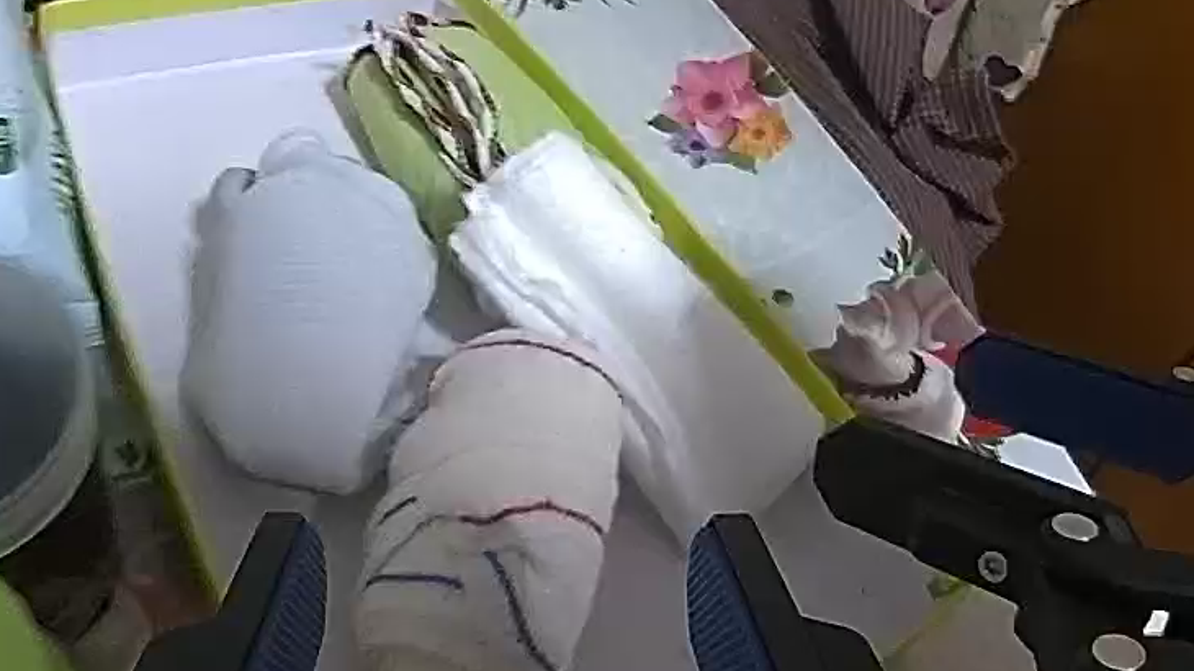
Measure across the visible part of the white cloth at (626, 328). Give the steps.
Real size ≈ 10.2 cm
Opposite edges: (497, 172), (771, 503)
Size in the image = √((771 − 497)² + (503 − 172)²) = 430 px
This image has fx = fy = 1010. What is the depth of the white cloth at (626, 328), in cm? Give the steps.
Depth = focal length × real size ÷ size in the image = 1010 × 10.2 ÷ 430 = 24.0 cm
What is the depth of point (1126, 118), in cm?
82.5
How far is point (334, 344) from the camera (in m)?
0.208
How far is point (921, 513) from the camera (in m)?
0.142
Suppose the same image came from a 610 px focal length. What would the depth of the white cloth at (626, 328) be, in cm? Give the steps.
Depth = focal length × real size ÷ size in the image = 610 × 10.2 ÷ 430 = 14.5 cm
